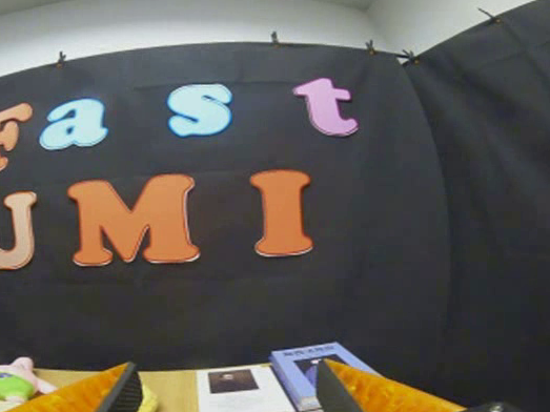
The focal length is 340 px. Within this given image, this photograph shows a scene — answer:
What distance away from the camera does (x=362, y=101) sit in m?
1.064

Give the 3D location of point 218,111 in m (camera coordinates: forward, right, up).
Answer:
(0.943, -0.153, 0.312)

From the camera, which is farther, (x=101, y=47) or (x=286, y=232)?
(x=101, y=47)

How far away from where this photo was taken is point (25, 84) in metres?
0.839

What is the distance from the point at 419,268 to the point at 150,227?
812 mm

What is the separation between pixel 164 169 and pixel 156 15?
1.223 m

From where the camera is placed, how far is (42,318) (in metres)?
0.774

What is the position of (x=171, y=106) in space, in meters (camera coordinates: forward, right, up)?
(0.918, -0.282, 0.333)

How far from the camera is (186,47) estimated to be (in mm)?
959

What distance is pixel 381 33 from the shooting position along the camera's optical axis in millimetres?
1849

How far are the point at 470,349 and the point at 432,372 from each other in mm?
188

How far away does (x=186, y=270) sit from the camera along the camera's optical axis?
87.5 centimetres

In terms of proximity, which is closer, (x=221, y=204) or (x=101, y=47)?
(x=221, y=204)

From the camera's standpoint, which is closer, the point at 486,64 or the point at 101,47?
the point at 486,64

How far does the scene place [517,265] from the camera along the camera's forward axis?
0.812 m

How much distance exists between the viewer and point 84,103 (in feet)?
2.852

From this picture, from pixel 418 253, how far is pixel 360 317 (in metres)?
0.292

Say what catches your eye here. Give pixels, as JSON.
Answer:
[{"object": "plush toy", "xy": [7, 380]}]
